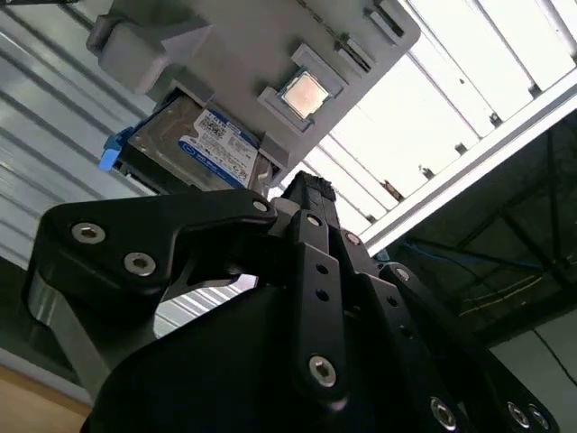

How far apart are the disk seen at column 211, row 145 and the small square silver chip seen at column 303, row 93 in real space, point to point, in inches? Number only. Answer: 4.0
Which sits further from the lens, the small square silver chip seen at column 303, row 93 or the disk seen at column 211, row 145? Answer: small square silver chip
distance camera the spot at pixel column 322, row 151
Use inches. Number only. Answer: 14.7
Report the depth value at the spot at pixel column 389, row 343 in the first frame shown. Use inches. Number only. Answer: 3.2
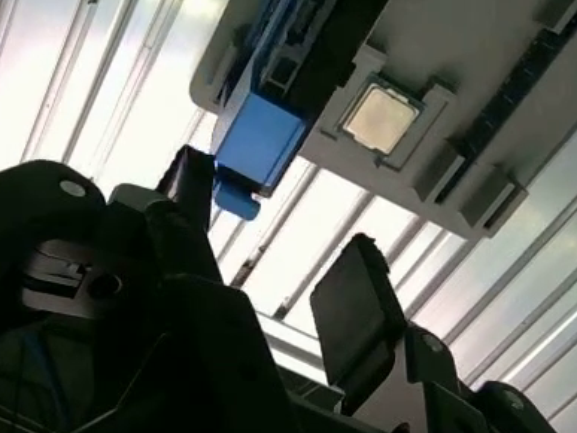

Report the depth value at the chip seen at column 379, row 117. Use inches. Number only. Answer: 13.4
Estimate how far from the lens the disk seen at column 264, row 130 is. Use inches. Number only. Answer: 7.6
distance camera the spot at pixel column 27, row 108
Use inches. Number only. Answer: 13.7
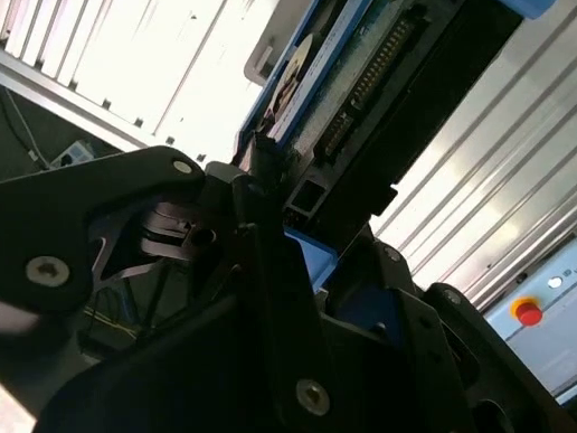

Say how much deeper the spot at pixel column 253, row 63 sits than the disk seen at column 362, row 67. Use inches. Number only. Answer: 13.3
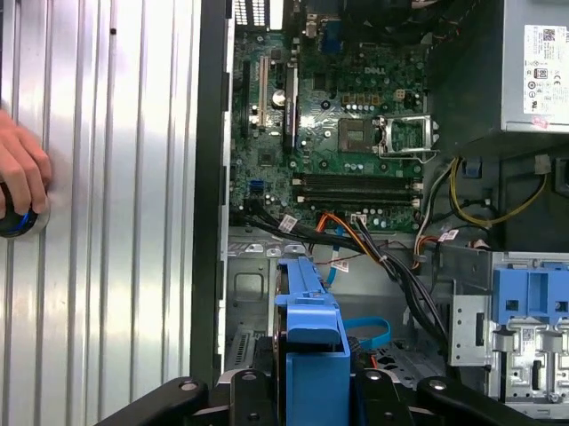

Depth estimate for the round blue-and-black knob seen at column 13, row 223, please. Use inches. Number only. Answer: 16.0
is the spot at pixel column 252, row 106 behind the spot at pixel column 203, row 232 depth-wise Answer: Yes.
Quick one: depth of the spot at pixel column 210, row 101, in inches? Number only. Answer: 10.9
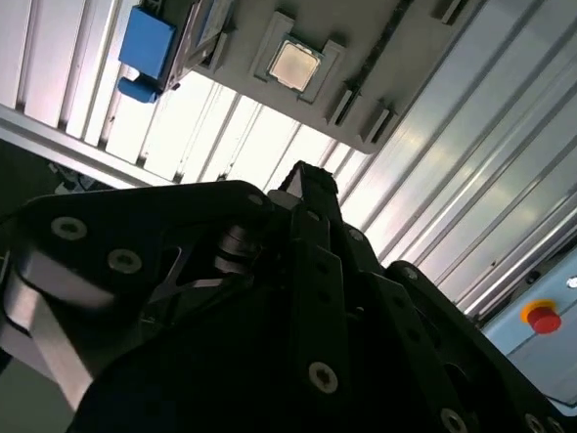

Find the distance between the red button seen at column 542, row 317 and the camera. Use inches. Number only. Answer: 15.9
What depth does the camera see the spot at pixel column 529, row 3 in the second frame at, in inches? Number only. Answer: 12.9
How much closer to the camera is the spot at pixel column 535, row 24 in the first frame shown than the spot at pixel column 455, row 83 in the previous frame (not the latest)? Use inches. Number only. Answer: 3.1
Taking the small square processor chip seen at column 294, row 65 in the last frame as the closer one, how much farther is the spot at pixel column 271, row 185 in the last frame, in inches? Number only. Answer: 3.3
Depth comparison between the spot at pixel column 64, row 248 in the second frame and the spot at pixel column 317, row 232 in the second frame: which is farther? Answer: spot at pixel column 317, row 232 in the second frame
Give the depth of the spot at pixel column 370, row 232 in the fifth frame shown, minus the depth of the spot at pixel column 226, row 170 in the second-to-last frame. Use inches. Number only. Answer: 5.6
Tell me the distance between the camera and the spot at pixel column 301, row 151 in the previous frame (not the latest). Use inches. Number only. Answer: 17.2
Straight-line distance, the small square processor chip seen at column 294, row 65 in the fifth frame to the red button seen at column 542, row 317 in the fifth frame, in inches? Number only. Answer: 14.1
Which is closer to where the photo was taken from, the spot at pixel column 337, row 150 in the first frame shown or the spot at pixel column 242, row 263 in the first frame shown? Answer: spot at pixel column 242, row 263 in the first frame shown
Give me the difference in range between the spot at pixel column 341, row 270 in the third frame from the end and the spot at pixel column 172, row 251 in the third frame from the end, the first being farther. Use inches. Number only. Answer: 1.0
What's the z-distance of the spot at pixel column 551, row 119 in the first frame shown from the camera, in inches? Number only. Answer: 13.5
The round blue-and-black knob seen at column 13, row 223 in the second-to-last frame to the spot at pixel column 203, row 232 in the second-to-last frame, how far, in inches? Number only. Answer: 11.2
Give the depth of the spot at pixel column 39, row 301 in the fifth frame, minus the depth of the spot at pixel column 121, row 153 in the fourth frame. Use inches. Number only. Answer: -14.8
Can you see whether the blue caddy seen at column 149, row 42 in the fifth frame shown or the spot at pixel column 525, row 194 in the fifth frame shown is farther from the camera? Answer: spot at pixel column 525, row 194 in the fifth frame shown
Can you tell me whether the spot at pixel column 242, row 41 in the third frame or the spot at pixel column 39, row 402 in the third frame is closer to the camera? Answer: spot at pixel column 39, row 402 in the third frame
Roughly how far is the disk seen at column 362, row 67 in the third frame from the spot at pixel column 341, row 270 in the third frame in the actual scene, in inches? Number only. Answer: 2.4
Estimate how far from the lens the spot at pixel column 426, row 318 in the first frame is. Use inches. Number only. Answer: 4.2
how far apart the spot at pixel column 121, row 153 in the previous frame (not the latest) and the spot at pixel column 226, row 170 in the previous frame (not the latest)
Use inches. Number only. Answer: 9.2
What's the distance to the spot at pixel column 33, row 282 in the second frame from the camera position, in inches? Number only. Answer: 3.9
